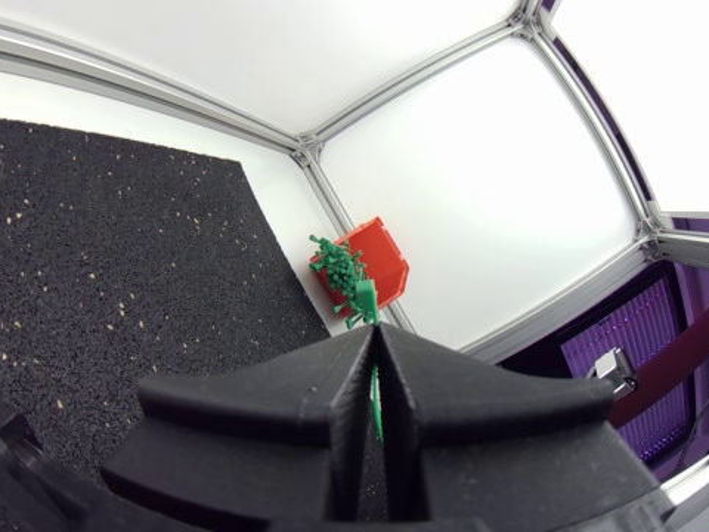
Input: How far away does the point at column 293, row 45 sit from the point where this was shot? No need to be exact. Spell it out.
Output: Forty-nine centimetres.
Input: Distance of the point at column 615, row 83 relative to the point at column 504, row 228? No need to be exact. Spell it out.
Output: Forty-nine centimetres.
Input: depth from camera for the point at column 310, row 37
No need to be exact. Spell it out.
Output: Forty-nine centimetres.
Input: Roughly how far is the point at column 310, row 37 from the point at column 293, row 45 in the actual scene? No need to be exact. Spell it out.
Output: Four centimetres.
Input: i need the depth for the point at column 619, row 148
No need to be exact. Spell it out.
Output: Sixty-four centimetres.
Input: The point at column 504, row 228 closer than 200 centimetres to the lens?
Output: Yes.
